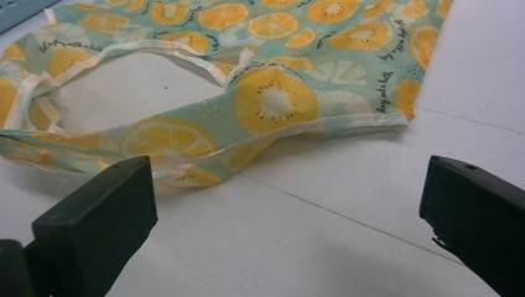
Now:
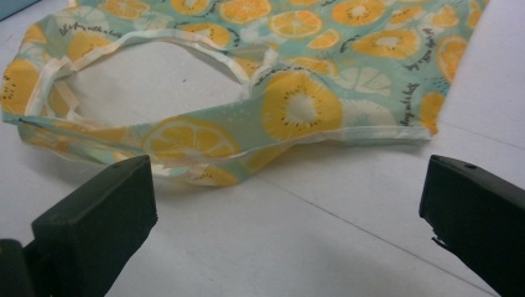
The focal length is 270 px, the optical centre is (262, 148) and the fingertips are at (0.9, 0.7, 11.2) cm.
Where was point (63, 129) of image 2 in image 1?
[41, 139]
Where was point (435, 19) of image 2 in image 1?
[406, 10]
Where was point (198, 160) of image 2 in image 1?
[178, 160]
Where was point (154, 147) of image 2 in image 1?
[132, 151]
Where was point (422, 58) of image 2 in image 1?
[396, 48]
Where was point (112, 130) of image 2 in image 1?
[87, 136]
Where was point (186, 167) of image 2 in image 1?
[167, 169]
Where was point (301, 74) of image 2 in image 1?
[274, 69]
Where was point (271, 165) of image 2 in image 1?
[254, 162]
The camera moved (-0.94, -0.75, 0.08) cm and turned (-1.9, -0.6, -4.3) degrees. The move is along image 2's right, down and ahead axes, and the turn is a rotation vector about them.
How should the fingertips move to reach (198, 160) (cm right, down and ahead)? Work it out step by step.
In image 1: (178, 160)
Lens distortion: small
Without the rotation = (178, 160) rotated by (1.9, 0.6, 4.3) degrees = (181, 145)
Parallax in x = 181 - 198 = -17 px
Pixels from centre = 181 - 262 = -81 px
Depth = (focal length * move right - pixels from centre * move ahead) / parallax = (270 * (-0.94) - (-81) * 0.08) / (-17) = (-253.8 - (-6.48)) / (-17) = -247.32 / (-17) = 14.5 cm
Right of the camera = (x - centre x) * depth / focal length = (198 - 262) * 14.5 / 270 = -3.4 cm
Down from the camera = (y - centre y) * depth / focal length = (160 - 148) * 14.5 / 270 = 0.6 cm
Offset = (right, down, depth) - fingertips = (-3.4, 0.6, 14.5) - (0.9, 0.7, 11.2) = (-4.3, -0.1, 3.3) cm
If I closed now, would that point be between the fingertips? no
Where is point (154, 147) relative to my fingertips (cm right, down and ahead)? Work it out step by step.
In image 1: (132, 151)
Lens distortion: small
Without the rotation = (132, 151) rotated by (1.9, 0.6, 4.3) degrees = (136, 132)
Parallax in x = 136 - 154 = -18 px
Pixels from centre = 136 - 262 = -126 px
Depth = (focal length * move right - pixels from centre * move ahead) / parallax = (270 * (-0.94) - (-126) * 0.08) / (-18) = (-253.8 - (-10.08)) / (-18) = -243.72 / (-18) = 13.5 cm
Right of the camera = (x - centre x) * depth / focal length = (154 - 262) * 13.5 / 270 = -5.4 cm
Down from the camera = (y - centre y) * depth / focal length = (147 - 148) * 13.5 / 270 = -0.1 cm
Offset = (right, down, depth) - fingertips = (-5.4, -0.1, 13.5) - (0.9, 0.7, 11.2) = (-6.3, -0.8, 2.3) cm
If I closed now, would that point be between the fingertips? no
